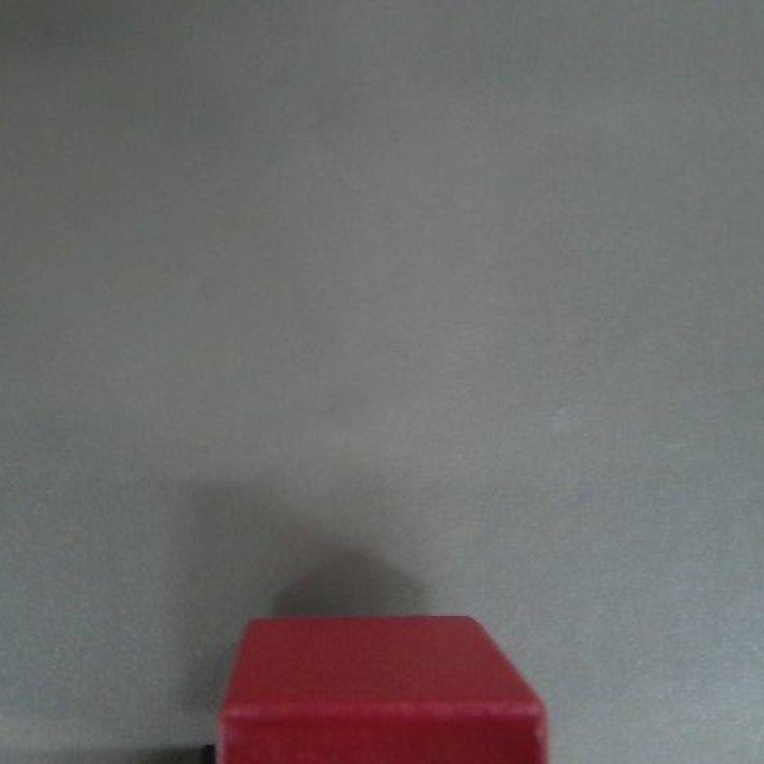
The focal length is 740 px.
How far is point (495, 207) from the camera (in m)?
0.169
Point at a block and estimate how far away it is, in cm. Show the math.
Pixel: (417, 688)
Edge pixels: (226, 689), (530, 689)
Apparent size = 530 - 226 = 304 px
True size: about 4.6 cm
Depth = focal length * true size / apparent size = 740 * 4.6 / 304 = 11.2 cm
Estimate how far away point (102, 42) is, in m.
0.164
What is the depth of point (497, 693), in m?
0.111
